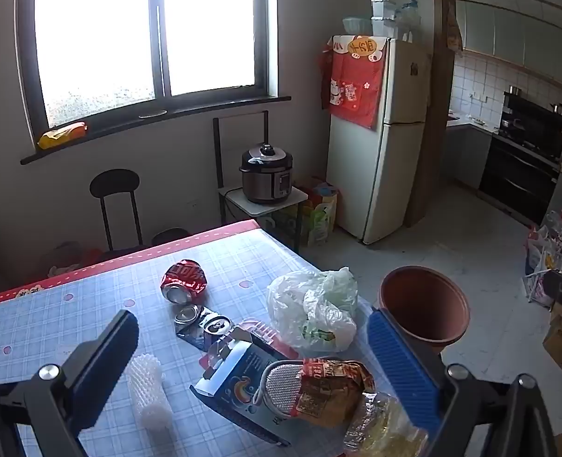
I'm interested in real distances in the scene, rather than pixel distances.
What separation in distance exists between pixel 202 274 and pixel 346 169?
1486mm

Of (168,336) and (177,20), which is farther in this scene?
(177,20)

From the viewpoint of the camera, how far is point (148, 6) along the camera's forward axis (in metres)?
1.029

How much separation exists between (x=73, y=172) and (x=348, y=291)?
1.322 meters

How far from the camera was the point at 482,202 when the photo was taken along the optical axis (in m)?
2.696

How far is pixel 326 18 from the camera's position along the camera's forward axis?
1553mm

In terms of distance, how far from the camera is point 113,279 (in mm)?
615

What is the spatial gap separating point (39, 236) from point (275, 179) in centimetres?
129.2

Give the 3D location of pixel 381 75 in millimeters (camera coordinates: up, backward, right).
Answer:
(849, -1373, 579)

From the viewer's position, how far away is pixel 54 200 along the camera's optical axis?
1085 mm

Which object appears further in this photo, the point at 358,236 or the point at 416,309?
the point at 358,236

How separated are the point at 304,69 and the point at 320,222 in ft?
3.339

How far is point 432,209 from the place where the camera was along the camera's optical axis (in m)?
2.463

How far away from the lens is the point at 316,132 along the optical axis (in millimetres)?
1975

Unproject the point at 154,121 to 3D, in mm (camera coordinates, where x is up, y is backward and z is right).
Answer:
(536, -1254, -617)

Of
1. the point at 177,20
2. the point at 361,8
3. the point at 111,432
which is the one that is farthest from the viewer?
the point at 361,8

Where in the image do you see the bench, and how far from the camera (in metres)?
[36,335], 0.435 metres

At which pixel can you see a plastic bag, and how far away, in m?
(312, 310), 0.471 m

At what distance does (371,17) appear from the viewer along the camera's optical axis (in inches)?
49.53
